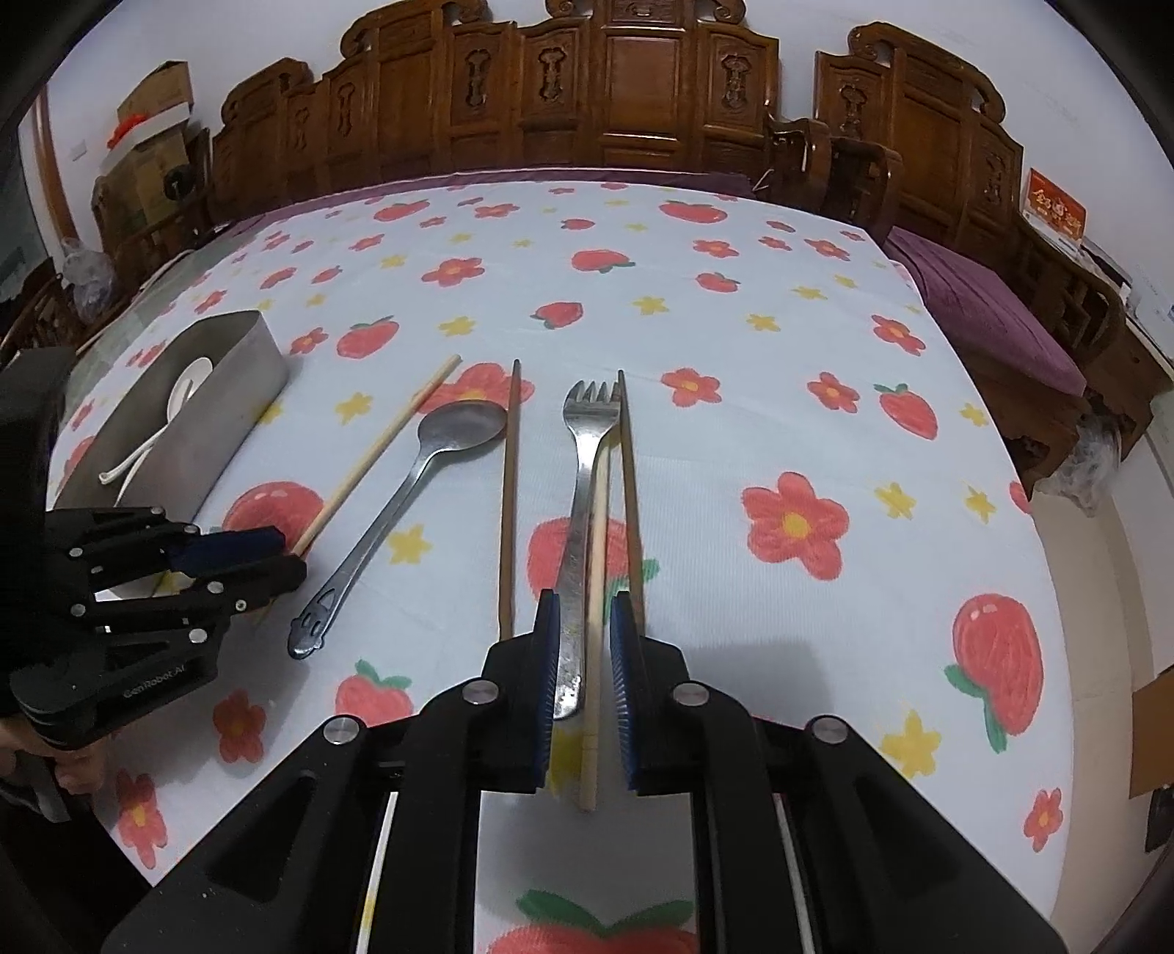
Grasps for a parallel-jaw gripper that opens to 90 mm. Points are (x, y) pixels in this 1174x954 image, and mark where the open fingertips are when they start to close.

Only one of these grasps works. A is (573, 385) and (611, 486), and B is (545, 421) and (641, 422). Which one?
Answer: B

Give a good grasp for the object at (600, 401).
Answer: [[542, 426], [643, 426]]

